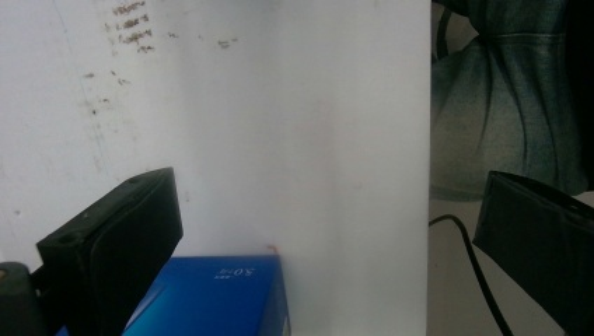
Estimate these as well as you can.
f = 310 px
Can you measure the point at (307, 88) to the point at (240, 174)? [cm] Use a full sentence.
Measured point to point, the point at (307, 88) and the point at (240, 174) are 9.7 centimetres apart.

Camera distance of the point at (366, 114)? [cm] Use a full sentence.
The depth of the point at (366, 114) is 25.2 centimetres.

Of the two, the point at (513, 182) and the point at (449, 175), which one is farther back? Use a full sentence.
Of the point at (513, 182) and the point at (449, 175), the one sitting further away is the point at (449, 175).

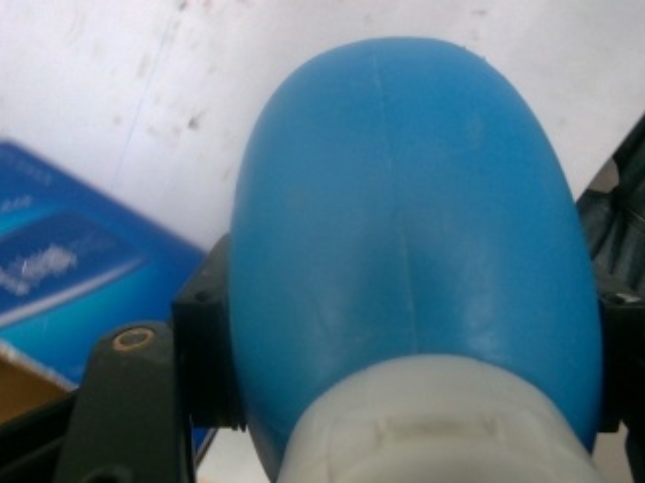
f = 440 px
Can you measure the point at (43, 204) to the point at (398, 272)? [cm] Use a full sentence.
Measured point to point, the point at (43, 204) and the point at (398, 272) are 29.9 centimetres apart.

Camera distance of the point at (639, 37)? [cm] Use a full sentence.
The depth of the point at (639, 37) is 25.3 centimetres.

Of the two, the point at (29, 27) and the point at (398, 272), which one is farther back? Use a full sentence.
Of the point at (29, 27) and the point at (398, 272), the one sitting further away is the point at (29, 27).

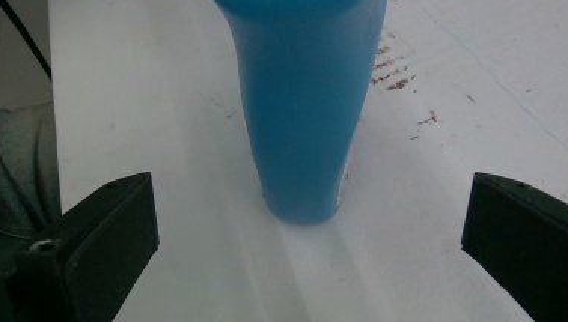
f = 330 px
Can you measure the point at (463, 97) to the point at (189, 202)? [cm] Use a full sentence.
Measured point to point, the point at (463, 97) and the point at (189, 202) are 19.5 centimetres apart.

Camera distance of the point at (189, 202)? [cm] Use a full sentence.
The depth of the point at (189, 202) is 20.2 centimetres.

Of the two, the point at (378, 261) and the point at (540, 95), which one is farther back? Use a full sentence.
Of the point at (378, 261) and the point at (540, 95), the one sitting further away is the point at (540, 95).

